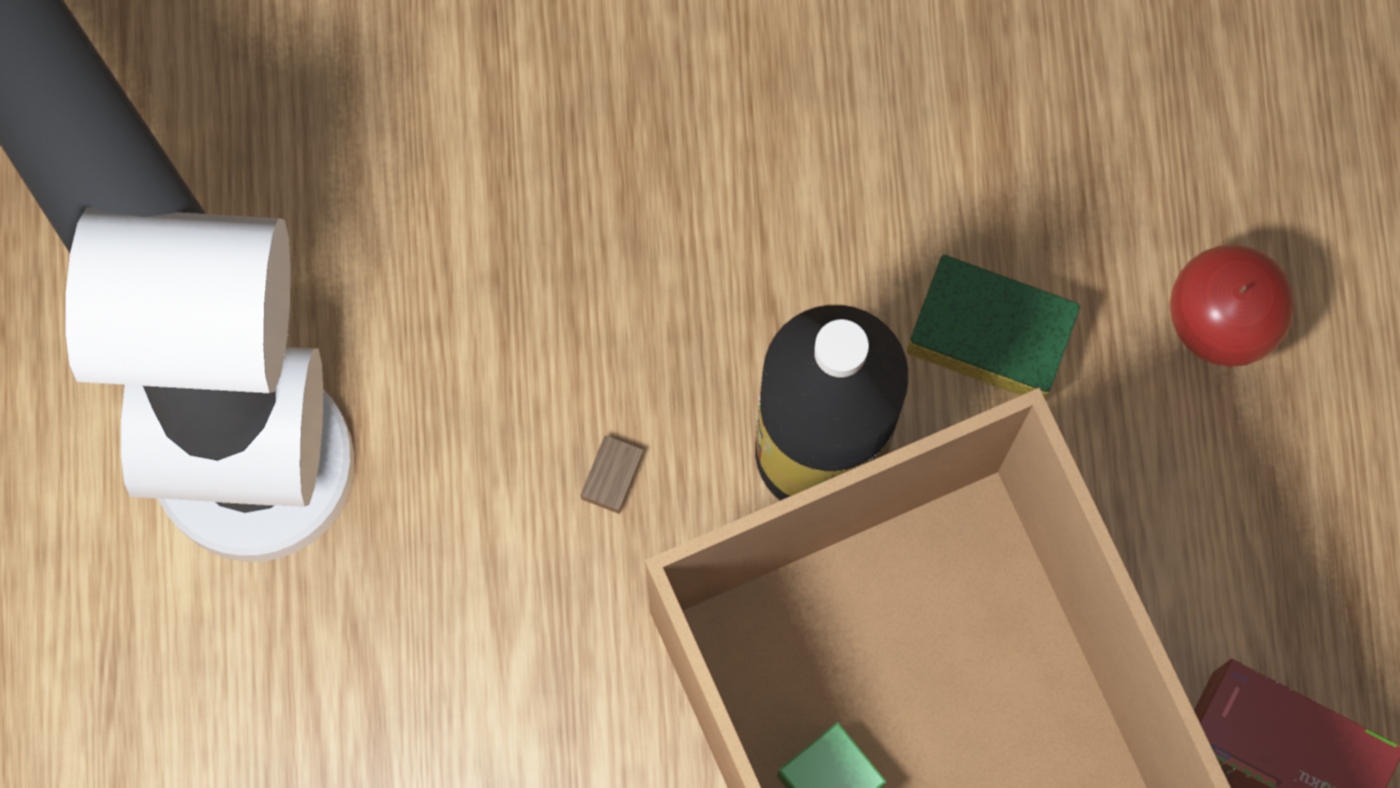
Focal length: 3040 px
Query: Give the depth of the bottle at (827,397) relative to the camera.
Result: Roughly 5.8 feet from the viewpoint.
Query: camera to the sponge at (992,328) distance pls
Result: It's roughly 6.7 feet from the lens.
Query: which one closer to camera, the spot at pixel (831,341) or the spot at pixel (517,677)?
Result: Pretty sure it's the spot at pixel (831,341).
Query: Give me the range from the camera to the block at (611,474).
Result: Somewhere near 6.7 feet.
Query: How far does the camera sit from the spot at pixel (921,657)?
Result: It's roughly 6.6 feet from the lens.
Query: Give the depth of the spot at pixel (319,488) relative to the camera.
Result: Depth: 6.6 feet.
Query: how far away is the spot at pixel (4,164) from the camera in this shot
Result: 6.9 feet from the camera.
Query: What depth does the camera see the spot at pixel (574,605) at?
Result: Roughly 6.7 feet.
